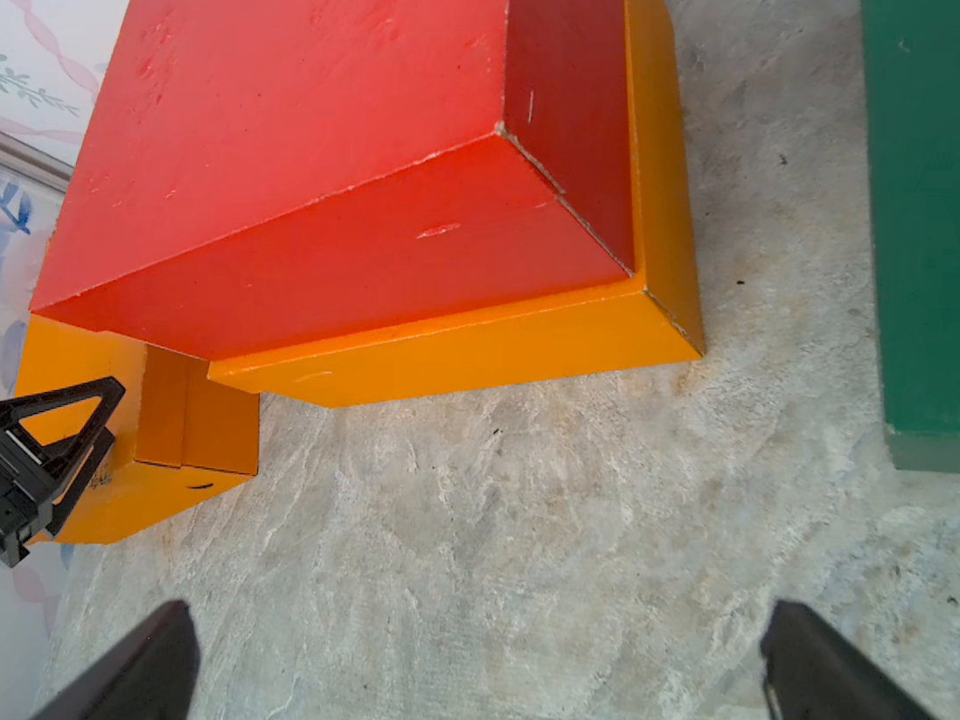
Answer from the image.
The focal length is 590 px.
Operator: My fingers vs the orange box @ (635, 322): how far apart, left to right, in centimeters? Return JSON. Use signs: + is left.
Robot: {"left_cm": -6.8}
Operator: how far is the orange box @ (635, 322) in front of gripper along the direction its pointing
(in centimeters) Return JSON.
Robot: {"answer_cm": 20.2}
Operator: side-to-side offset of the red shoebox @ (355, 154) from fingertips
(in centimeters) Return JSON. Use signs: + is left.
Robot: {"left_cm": 5.3}
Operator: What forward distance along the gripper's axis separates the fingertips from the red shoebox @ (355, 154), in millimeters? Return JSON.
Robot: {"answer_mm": 149}
